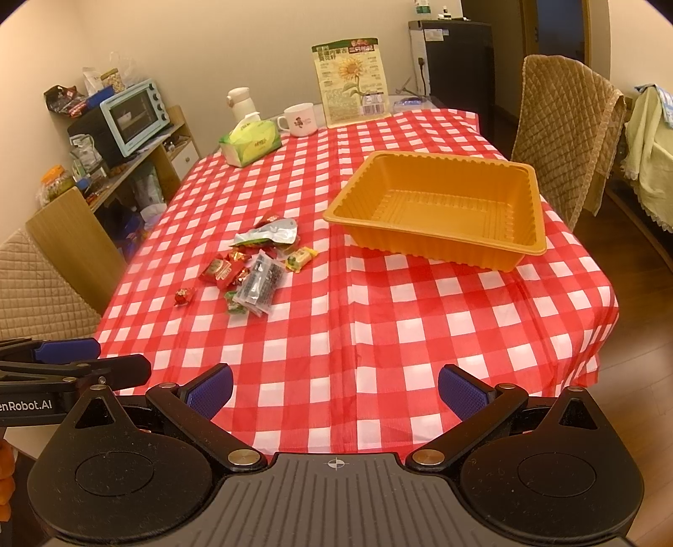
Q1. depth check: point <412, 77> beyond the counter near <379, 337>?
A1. Yep

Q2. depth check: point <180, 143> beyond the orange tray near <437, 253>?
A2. Yep

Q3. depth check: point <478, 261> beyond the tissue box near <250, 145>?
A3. Nope

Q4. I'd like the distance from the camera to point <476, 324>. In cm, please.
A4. 32.0 centimetres, roughly.

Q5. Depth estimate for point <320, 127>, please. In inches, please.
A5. About 33.0 inches.

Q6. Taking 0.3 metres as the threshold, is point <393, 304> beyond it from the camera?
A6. Yep

